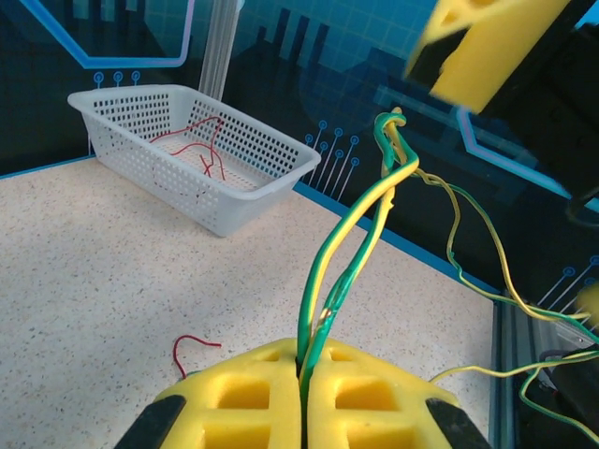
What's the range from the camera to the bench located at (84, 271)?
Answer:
42.0 centimeters.
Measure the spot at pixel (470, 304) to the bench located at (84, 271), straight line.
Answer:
57.4 centimeters.
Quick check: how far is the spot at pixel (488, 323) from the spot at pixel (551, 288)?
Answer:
17.0 centimeters.
